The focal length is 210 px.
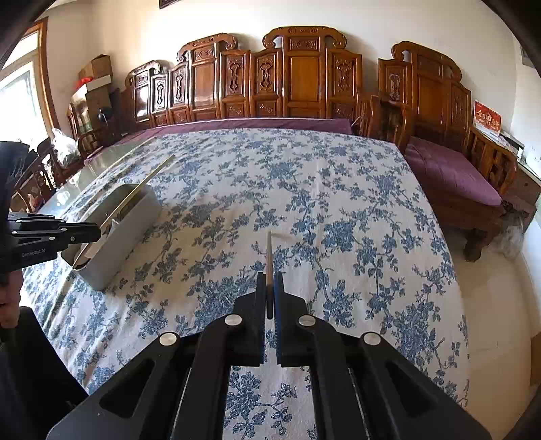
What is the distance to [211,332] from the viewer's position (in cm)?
7.0

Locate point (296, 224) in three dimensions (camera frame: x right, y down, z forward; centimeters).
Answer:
(4.2, -0.7, 31.5)

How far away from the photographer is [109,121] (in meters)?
1.320

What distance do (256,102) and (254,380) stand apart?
4.613 feet

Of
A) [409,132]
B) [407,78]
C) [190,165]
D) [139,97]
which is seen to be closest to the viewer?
[190,165]

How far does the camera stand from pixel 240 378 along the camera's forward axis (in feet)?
0.540

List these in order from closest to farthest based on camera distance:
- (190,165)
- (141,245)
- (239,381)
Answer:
(239,381) < (141,245) < (190,165)

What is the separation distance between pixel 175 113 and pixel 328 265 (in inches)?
66.11

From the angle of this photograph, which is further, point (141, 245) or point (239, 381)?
point (141, 245)

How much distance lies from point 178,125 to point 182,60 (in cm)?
55.8

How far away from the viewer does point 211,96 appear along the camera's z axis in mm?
1227

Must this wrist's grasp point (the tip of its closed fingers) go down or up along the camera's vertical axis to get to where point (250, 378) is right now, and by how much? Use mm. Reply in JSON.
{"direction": "down", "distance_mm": 109}

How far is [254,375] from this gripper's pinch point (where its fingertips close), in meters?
0.114

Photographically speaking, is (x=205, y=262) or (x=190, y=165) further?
(x=190, y=165)

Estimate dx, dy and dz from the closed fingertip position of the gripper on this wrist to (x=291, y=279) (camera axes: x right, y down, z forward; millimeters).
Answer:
(26, 25, 117)

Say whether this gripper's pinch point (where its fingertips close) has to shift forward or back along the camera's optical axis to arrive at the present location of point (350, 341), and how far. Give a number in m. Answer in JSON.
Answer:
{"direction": "back", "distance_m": 0.060}

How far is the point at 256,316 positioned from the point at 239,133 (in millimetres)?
676

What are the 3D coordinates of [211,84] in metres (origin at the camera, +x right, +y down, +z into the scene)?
(-0.406, -1.019, 1.178)

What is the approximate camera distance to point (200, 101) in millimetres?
1266

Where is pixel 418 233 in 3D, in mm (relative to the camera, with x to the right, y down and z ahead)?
(248, 8, 282)

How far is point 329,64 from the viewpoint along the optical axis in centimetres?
92.1

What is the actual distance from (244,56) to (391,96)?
0.964 metres

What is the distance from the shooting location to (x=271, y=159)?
483 mm

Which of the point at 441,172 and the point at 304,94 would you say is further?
the point at 304,94

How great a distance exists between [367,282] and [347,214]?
0.130 meters

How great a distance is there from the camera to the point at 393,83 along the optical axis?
2.809 feet

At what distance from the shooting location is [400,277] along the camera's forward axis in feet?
0.756
